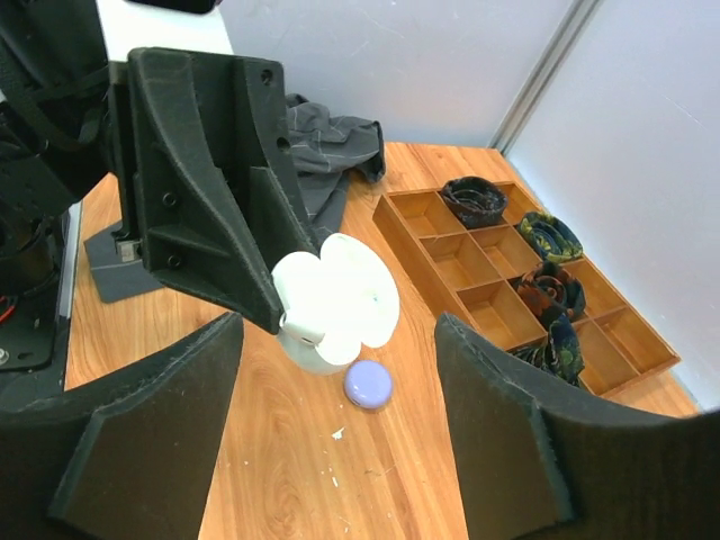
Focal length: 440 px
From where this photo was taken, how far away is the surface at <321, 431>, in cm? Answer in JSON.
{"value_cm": 40.7}
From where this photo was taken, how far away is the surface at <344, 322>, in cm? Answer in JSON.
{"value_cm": 16.8}
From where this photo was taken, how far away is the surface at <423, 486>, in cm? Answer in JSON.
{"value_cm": 40.0}
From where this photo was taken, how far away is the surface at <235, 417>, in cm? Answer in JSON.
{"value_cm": 39.4}
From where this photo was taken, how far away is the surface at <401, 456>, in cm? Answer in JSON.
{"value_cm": 41.3}
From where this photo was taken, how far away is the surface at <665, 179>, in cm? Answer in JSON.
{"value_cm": 61.3}
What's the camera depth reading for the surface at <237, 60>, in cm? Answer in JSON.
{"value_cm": 20.2}
